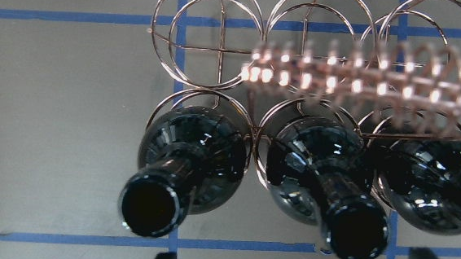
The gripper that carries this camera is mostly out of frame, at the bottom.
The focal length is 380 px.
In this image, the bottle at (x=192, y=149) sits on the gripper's left.
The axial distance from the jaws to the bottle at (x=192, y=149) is 2 inches.
